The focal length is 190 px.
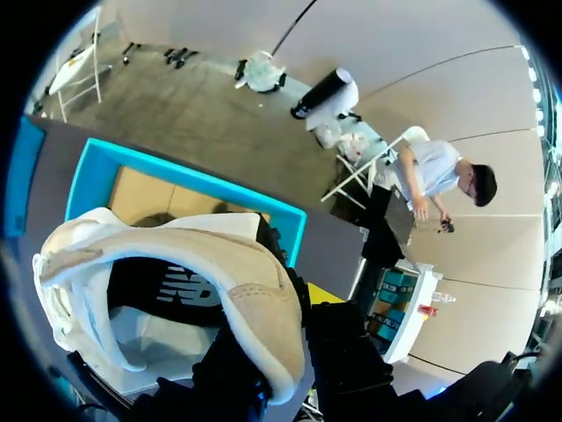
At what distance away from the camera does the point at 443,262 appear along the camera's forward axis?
1373 millimetres

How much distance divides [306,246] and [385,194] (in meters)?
0.759

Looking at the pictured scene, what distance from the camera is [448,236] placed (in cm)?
144.3

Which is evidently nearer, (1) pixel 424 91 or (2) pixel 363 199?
(1) pixel 424 91

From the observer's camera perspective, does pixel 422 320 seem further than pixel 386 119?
No

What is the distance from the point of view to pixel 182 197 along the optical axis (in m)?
0.311

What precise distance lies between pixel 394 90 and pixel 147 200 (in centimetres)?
161.7

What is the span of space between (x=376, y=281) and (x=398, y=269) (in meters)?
0.200

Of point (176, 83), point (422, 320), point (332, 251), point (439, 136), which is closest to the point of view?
point (332, 251)

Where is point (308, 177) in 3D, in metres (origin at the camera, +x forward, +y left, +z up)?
(1.367, -0.113, 0.293)

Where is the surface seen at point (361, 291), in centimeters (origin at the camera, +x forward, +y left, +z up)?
(134.5, -55.0, -61.0)

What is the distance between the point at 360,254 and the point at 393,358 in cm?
106.1

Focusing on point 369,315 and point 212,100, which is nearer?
point 212,100

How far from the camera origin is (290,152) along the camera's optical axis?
51.05 inches

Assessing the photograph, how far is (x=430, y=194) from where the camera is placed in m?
0.981

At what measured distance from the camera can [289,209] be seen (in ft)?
0.883

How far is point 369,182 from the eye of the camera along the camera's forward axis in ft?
3.631

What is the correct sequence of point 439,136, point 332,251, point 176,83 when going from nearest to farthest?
point 332,251 < point 176,83 < point 439,136

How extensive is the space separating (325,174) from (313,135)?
1.093ft

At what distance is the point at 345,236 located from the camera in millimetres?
517

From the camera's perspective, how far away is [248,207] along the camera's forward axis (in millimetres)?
352

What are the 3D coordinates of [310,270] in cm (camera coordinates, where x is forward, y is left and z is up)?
(46.3, -4.3, -14.0)

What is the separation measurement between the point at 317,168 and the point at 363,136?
0.572m
